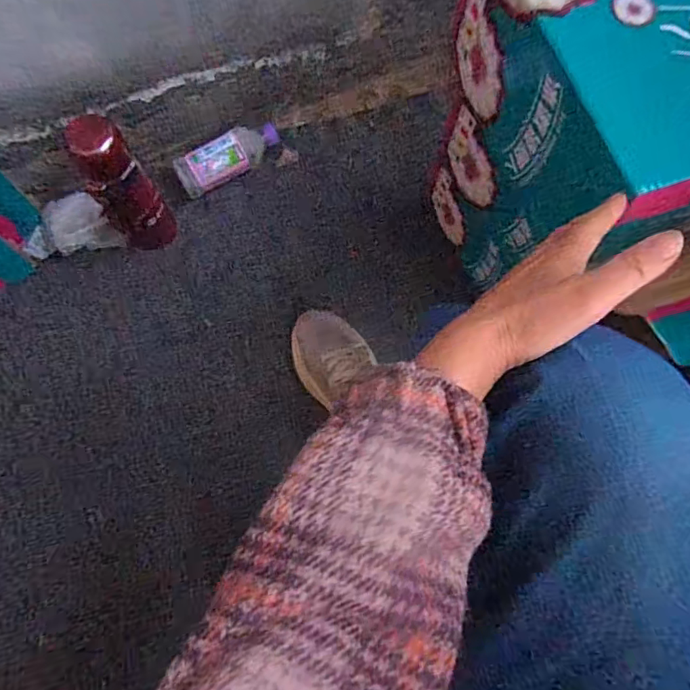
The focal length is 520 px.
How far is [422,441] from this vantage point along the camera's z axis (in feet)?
0.754

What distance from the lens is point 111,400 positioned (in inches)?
30.57

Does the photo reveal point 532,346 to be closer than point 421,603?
No

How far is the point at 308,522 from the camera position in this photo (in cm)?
22.0

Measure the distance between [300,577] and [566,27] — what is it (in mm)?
387

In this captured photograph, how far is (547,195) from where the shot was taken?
428mm

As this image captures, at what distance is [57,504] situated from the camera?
748 millimetres

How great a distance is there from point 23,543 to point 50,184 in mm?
500

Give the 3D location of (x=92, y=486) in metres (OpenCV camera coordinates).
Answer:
(-0.376, 0.210, 0.769)

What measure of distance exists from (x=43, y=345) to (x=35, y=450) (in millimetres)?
154

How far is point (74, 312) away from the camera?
76.1cm

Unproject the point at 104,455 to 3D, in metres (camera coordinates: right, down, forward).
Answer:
(-0.366, 0.168, 0.782)

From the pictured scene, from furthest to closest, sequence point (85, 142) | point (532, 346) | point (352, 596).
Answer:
point (85, 142) → point (532, 346) → point (352, 596)

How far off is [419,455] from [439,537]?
3.5cm

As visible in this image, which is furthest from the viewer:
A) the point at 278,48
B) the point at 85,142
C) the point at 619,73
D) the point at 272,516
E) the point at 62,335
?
the point at 62,335

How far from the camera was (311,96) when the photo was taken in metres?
0.770

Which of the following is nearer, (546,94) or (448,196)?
(546,94)

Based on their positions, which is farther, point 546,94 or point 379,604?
point 546,94

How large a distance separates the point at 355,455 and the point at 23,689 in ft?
2.482

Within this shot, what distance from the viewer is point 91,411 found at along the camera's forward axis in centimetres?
76.7

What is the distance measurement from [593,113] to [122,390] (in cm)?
70.6

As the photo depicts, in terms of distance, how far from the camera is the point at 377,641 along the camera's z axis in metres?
0.209

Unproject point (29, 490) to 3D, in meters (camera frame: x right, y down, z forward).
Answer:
(-0.454, 0.208, 0.739)
